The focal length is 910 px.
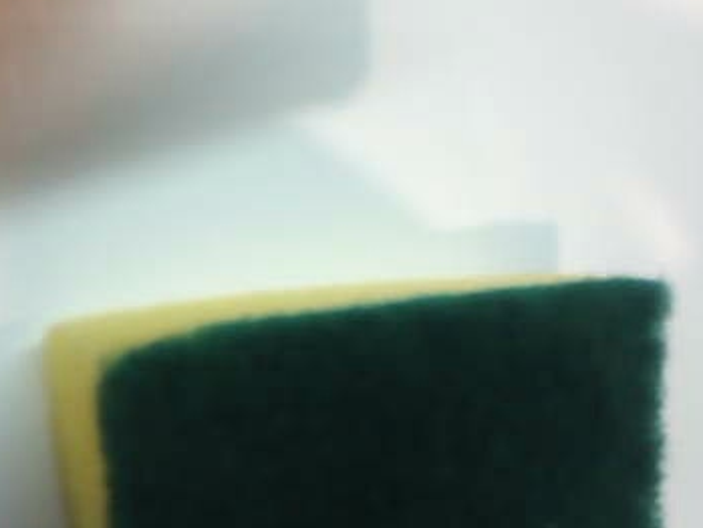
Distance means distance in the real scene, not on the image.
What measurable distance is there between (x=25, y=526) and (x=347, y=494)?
3.6 centimetres

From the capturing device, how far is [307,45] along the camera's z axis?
117 millimetres

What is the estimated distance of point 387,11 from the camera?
123mm

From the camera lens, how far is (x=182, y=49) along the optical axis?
0.354 ft

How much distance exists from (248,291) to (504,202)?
4.3 centimetres

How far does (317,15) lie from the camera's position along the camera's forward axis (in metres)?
0.118

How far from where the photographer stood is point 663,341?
0.153 meters

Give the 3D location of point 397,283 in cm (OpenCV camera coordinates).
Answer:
(0.6, 0.3, 12.4)

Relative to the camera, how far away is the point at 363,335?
0.312ft

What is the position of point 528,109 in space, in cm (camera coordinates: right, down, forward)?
(2.6, -2.3, 13.7)

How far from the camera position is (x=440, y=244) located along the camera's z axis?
0.128m

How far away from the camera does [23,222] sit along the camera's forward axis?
98 millimetres

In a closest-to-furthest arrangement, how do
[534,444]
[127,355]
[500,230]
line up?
[127,355], [534,444], [500,230]

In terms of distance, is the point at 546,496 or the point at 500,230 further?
the point at 500,230

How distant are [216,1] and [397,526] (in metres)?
0.064

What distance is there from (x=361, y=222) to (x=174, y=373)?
4.5cm

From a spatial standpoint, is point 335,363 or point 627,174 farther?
point 627,174

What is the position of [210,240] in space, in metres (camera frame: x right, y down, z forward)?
(-0.017, -0.003, 0.110)

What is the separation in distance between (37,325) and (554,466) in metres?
0.062

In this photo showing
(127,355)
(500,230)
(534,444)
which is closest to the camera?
(127,355)

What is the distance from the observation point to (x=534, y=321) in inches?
4.27

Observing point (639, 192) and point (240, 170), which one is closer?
point (240, 170)

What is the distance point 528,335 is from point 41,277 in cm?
5.6
